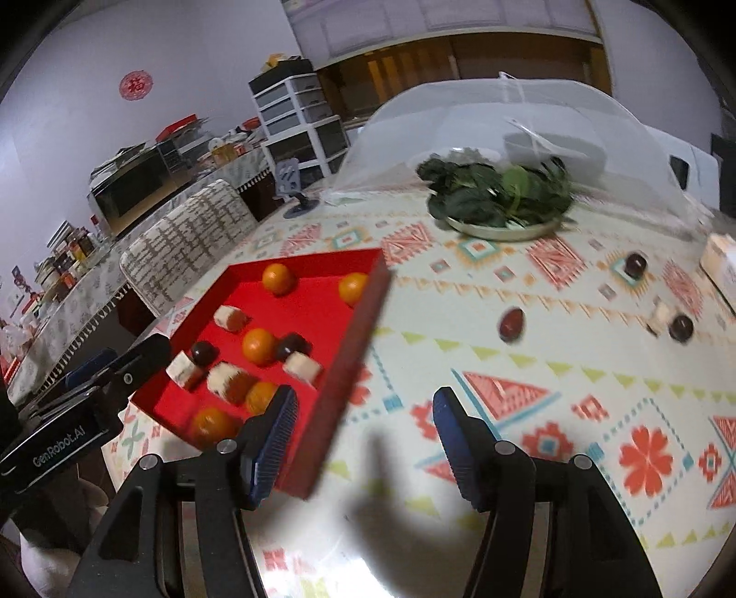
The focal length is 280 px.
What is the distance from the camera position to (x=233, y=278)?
14.94 inches

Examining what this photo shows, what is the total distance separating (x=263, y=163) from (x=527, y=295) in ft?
5.493

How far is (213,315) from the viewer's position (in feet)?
1.136

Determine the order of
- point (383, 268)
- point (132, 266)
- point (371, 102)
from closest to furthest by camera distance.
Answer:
1. point (383, 268)
2. point (132, 266)
3. point (371, 102)

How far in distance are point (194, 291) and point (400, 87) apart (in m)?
1.530

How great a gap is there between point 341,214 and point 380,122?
0.207 meters

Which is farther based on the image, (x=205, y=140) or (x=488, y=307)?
(x=205, y=140)

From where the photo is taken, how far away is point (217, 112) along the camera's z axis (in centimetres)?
138.0

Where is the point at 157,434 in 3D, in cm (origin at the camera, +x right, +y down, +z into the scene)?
(-22.6, 12.8, 22.9)

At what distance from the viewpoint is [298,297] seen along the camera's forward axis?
32.1 centimetres

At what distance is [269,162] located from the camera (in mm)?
1434

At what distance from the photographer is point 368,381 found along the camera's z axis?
0.715ft

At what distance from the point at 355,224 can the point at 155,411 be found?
0.387 metres

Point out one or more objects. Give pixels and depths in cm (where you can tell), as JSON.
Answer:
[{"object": "banana chunk", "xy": [660, 313]}, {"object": "red date", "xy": [512, 323], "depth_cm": 19.6}, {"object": "red tray", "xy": [359, 331], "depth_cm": 23.1}, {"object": "box", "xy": [722, 262]}, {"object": "mesh food cover", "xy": [506, 120]}]

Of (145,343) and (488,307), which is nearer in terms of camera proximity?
(145,343)

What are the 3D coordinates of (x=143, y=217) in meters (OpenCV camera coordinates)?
(-1.029, -0.469, 0.961)

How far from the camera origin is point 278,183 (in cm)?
51.5

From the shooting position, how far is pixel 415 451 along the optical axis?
167mm
